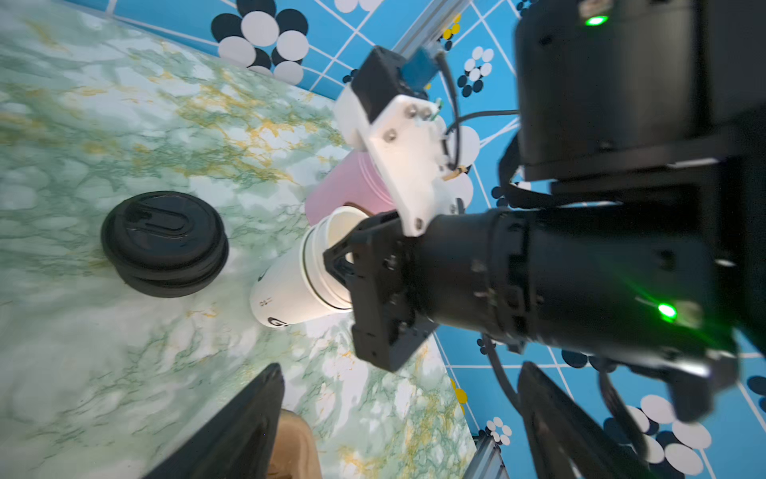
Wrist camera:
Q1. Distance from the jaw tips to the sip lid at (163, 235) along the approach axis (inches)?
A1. 6.0 in

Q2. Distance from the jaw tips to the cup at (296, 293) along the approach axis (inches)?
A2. 5.2 in

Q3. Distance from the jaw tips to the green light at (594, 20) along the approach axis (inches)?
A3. 1.5 in

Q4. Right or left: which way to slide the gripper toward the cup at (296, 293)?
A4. left

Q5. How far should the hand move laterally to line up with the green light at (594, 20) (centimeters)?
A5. 6.1 cm right

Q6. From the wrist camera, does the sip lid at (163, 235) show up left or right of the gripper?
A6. left

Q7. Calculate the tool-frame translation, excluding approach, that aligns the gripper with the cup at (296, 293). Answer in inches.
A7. 3.6 in left, 3.0 in down

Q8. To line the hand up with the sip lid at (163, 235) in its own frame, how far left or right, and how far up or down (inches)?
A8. 8.2 in left, 1.2 in down

